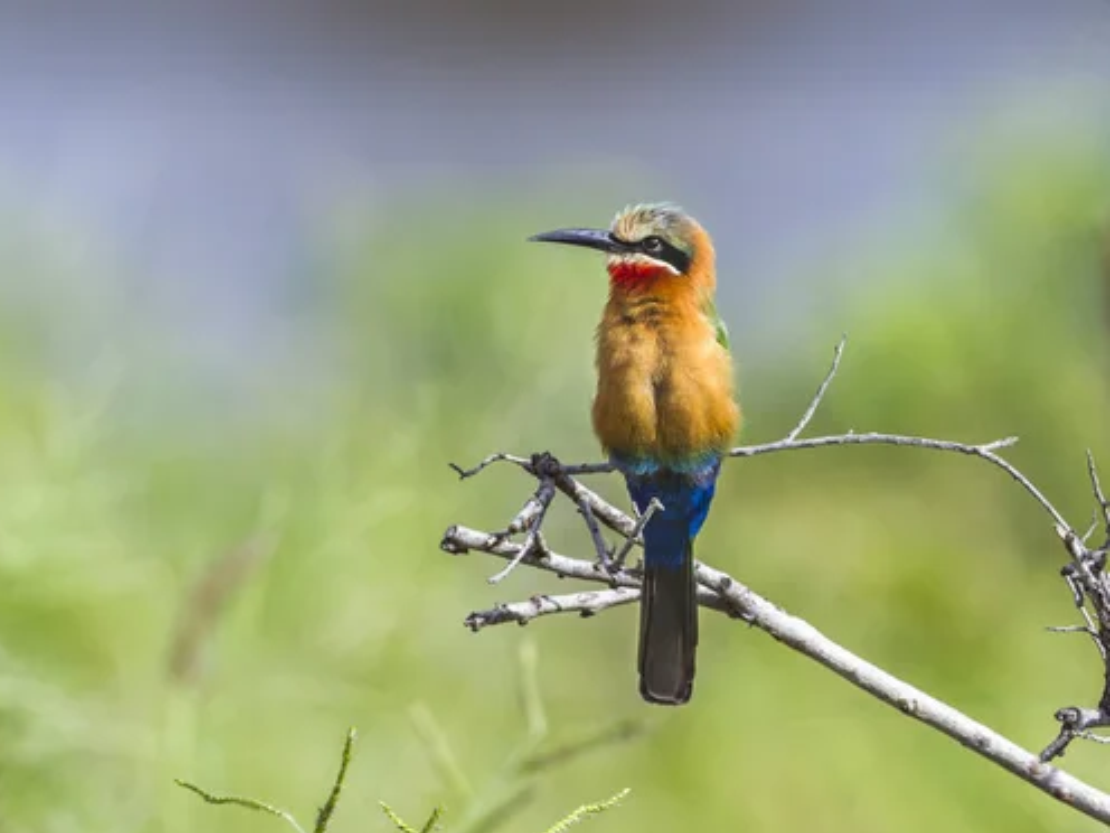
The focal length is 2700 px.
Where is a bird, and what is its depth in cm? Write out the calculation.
Position in the image: (661, 413)
Edges: (652, 207), (679, 704)
Apparent span = √((679 − 652)² + (704 − 207)²) = 498 px
Physical span ≈ 20.5 cm
Depth = focal length × physical span ÷ apparent span = 2700 × 20.5 ÷ 498 = 111.1 cm
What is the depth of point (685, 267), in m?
1.17
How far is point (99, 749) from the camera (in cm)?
151.5
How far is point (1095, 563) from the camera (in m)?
0.91
